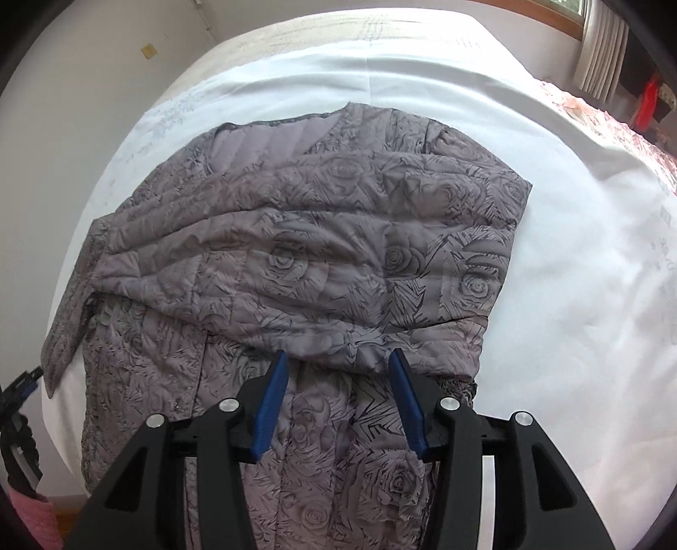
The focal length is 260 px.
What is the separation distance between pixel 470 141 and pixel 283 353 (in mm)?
219

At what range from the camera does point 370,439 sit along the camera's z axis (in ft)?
0.421

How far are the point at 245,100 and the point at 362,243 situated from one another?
325 mm

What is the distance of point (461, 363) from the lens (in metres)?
0.128

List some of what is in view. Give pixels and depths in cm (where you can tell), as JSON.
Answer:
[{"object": "white bed sheet", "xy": [593, 253]}, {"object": "pink blanket", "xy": [609, 123]}, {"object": "grey quilted jacket", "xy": [317, 262], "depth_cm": 15.8}]

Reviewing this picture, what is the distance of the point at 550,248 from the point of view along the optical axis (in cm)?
15.5

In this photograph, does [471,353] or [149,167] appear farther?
[149,167]

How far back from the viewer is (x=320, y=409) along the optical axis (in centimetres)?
13.9

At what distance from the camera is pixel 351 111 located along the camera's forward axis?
220 mm

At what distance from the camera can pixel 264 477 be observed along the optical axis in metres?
0.129

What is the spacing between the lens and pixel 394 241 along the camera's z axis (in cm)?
15.7

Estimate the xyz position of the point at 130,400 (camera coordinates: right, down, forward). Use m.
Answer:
(-0.195, 0.105, 0.167)

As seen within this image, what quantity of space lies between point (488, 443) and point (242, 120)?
38.4cm

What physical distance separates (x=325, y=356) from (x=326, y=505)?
97 mm

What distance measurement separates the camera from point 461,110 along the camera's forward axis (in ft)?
0.690

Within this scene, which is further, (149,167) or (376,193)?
(149,167)

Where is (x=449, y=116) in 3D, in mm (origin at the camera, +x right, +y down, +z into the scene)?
(114, -176, 209)
